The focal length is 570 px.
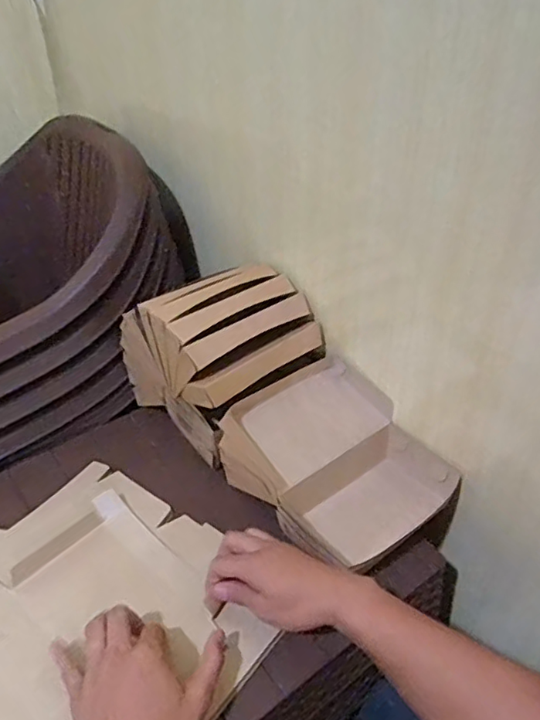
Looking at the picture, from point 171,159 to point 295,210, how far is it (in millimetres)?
312

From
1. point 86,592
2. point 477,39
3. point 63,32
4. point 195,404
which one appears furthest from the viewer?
point 63,32

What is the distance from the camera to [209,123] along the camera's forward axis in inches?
30.99

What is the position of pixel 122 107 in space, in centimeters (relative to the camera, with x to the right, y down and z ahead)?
(-24.3, -41.6, 96.6)

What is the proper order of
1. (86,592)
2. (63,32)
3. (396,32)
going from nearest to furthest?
(396,32) < (86,592) < (63,32)

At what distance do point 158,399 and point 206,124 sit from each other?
0.38 m

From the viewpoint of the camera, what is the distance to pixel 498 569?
0.63 m

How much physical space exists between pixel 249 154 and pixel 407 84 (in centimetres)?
28.6

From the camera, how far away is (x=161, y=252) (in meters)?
0.85

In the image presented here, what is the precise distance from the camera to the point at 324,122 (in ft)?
1.99

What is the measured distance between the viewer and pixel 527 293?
467 millimetres

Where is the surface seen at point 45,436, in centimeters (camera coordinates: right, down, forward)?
(-31.1, 10.8, 80.4)

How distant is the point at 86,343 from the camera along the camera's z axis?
0.80 m

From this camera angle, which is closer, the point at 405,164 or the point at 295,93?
the point at 405,164

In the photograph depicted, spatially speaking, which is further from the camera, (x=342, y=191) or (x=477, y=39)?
(x=342, y=191)

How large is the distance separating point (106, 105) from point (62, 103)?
0.18 metres

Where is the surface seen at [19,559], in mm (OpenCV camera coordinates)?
(-268, 215, 617)

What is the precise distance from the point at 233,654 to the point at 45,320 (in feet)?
1.60

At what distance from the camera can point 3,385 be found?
760 millimetres

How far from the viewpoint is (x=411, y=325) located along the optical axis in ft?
1.97

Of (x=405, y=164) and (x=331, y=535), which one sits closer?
(x=405, y=164)

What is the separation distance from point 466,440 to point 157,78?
670 mm

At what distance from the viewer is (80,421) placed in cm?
82.4
